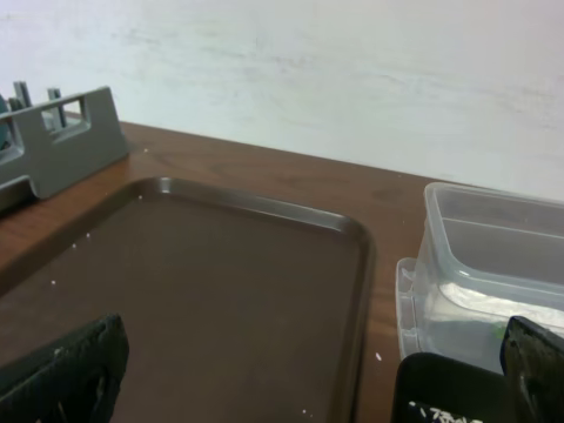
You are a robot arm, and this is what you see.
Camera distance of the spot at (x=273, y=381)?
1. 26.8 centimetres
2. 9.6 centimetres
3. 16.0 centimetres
1. 26.8 centimetres
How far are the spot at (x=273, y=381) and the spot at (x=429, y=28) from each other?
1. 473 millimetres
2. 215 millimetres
1. 473 millimetres
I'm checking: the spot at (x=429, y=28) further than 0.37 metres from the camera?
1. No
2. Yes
2. Yes
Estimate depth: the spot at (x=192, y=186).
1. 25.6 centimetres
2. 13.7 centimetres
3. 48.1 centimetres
3. 48.1 centimetres
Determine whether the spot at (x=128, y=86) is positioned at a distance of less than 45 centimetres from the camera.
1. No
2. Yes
1. No
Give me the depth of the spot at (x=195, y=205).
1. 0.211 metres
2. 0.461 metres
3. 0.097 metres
2. 0.461 metres
